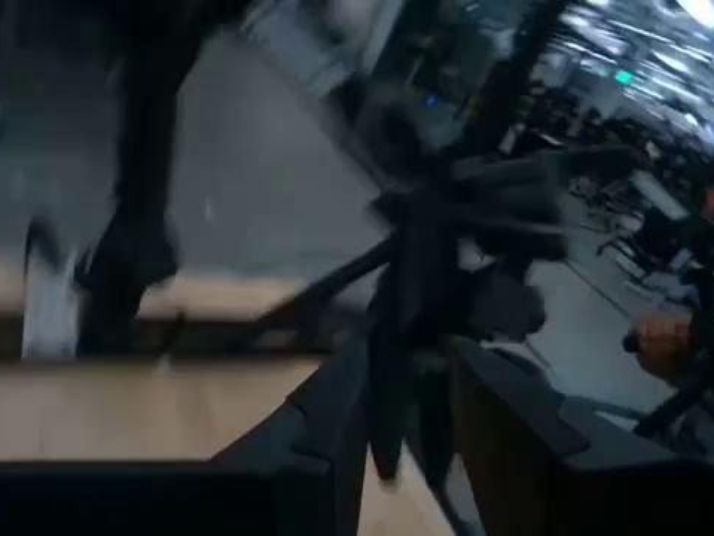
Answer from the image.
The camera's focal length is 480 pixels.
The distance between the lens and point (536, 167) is 13.1in.
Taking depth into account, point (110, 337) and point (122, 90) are 10.8in apart.
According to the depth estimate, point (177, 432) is 20.0in from the camera.
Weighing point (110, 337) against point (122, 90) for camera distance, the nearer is point (122, 90).
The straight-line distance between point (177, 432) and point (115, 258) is 7.5in.
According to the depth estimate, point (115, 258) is 19.3in from the camera.
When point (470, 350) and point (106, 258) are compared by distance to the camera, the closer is point (470, 350).
